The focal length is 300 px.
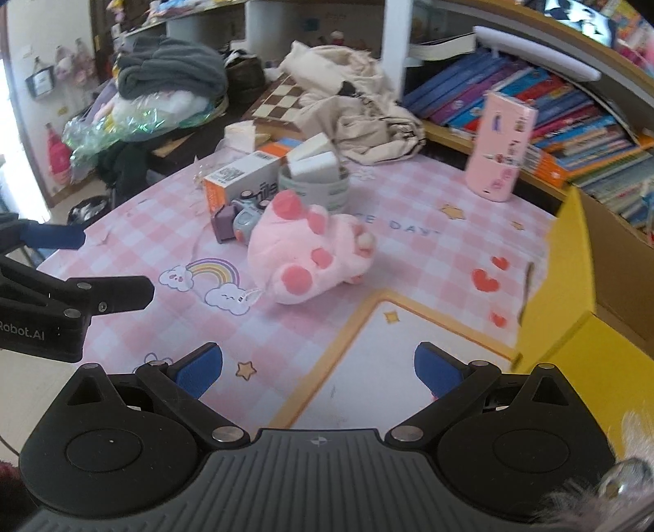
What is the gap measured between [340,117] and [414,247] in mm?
268

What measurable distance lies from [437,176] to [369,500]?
49.8 cm

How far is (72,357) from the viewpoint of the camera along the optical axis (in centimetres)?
8.2

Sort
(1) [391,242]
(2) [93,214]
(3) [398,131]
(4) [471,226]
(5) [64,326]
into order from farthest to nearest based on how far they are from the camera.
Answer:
(2) [93,214], (3) [398,131], (4) [471,226], (1) [391,242], (5) [64,326]

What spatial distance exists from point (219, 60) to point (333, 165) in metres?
0.42

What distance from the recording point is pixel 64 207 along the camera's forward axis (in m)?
1.47

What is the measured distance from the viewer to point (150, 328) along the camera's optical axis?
0.24 m

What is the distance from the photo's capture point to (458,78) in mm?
454

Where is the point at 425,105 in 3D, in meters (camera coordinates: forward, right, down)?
(0.527, 0.223, -0.339)

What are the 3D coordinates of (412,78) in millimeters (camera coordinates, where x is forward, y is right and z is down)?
(510, 197, -395)

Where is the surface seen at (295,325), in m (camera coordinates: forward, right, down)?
(0.255, -0.017, 0.044)

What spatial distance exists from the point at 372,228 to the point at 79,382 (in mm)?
326

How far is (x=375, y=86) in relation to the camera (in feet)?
1.48

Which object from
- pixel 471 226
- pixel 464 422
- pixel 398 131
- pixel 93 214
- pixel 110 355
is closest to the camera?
pixel 464 422

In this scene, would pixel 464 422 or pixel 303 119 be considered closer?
pixel 464 422

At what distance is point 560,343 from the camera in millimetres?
144

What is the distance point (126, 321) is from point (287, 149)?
0.28 m

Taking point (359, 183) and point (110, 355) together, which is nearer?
point (110, 355)

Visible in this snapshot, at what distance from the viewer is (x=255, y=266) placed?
0.24 meters

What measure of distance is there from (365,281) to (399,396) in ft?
0.39

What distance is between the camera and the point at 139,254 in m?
0.31

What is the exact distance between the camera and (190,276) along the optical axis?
28.8 cm

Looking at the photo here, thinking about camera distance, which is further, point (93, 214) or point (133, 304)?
point (93, 214)
